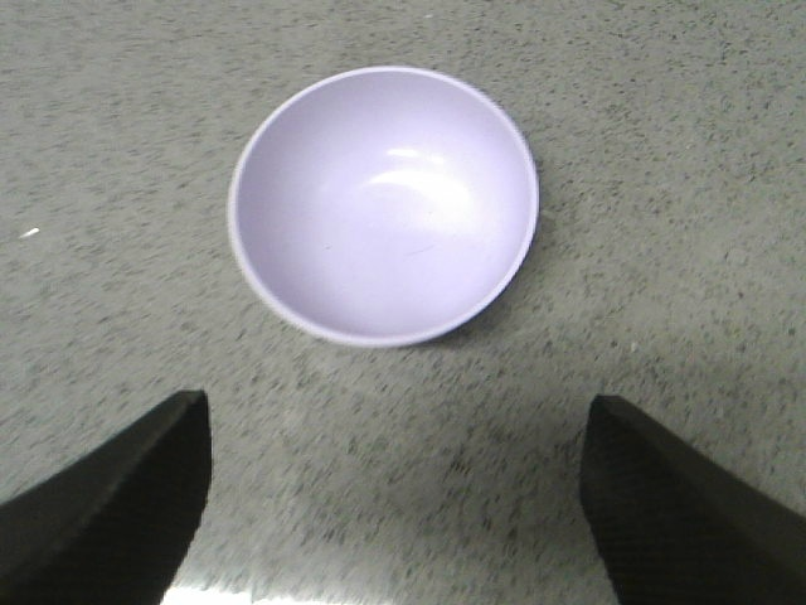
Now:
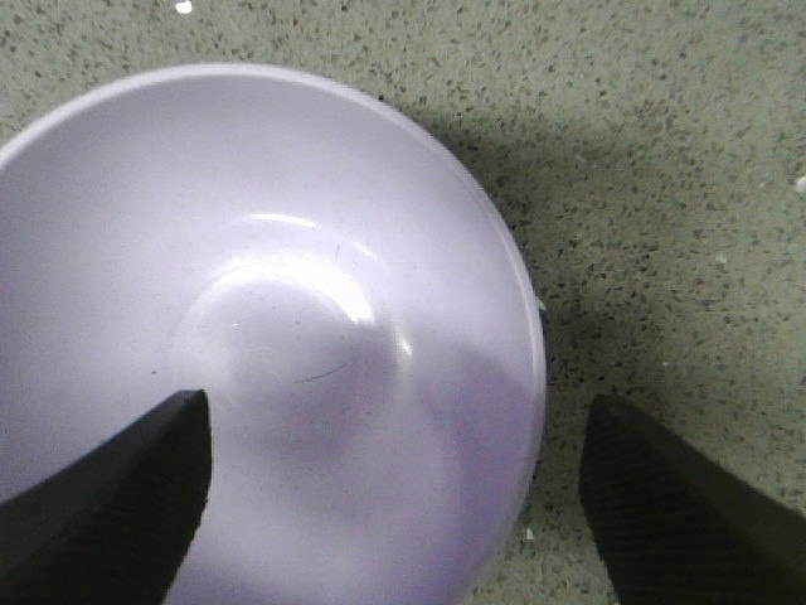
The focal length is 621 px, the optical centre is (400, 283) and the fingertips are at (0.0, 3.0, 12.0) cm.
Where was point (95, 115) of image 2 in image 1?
[318, 93]
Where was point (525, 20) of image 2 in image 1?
[536, 67]
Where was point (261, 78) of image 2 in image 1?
[405, 73]
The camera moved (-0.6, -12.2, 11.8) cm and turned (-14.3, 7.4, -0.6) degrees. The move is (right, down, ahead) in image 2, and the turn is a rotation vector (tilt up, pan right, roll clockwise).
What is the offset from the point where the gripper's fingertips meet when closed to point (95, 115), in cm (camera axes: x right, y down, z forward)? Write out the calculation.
In image 1: (318, 93)
Lens distortion: small
Corrected for the turn = (318, 93) rotated by (14.3, -7.4, 0.6) degrees = (222, -105)
Shift in y = -105 - 115 = -220 px
Pixels from centre = -105 - 283 = -388 px
Depth = (focal length × move down - pixels from centre × move ahead) / shift = (621 × (-12.2) - (-388) × 11.8) / (-220) = (-7576.2 - (-4578.4)) / (-220) = -2997.8 / (-220) = 13.6 cm
Right of the camera = (x - centre x) × depth / focal length = (95 - 400) × 13.6 / 621 = -6.7 cm
Down from the camera = (y - centre y) × depth / focal length = (115 - 283) × 13.6 / 621 = -3.7 cm
Offset = (right, down, depth) - fingertips = (-6.7, -3.7, 13.6) - (0.0, 3.0, 12.0) = (-6.7, -6.7, 1.6) cm
Would the fingertips close on that exact spot? no
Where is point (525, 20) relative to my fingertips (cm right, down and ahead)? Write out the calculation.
In image 1: (536, 67)
Lens distortion: small
Corrected for the turn = (536, 67) rotated by (14.3, -7.4, 0.6) degrees = (469, -119)
Shift in y = -119 - 20 = -139 px
Pixels from centre = -119 - 283 = -402 px
Depth = (focal length × move down - pixels from centre × move ahead) / shift = (621 × (-12.2) - (-402) × 11.8) / (-139) = (-7576.2 - (-4743.6)) / (-139) = -2832.6 / (-139) = 20.4 cm
Right of the camera = (x - centre x) × depth / focal length = (525 - 400) × 20.4 / 621 = 4.1 cm
Down from the camera = (y - centre y) × depth / focal length = (20 - 283) × 20.4 / 621 = -8.6 cm
Offset = (right, down, depth) - fingertips = (4.1, -8.6, 20.4) - (0.0, 3.0, 12.0) = (4.1, -11.6, 8.4) cm
Would the fingertips close on that exact spot? no
